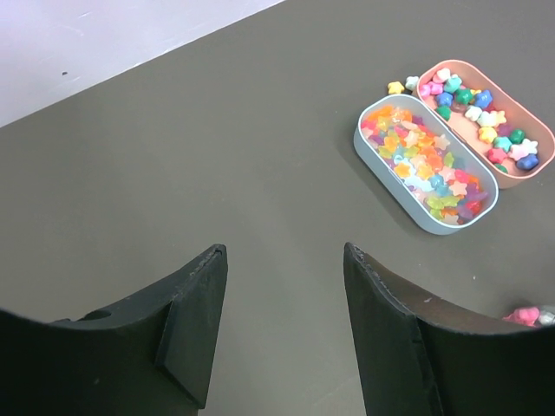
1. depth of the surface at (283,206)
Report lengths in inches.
~17.2 inches
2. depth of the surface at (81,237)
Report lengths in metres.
~0.421 metres
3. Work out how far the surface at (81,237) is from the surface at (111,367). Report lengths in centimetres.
~42.9 centimetres
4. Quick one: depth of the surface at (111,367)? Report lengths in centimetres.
~5.5 centimetres
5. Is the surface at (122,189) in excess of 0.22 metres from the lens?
yes
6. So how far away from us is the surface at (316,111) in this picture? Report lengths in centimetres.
~49.1 centimetres
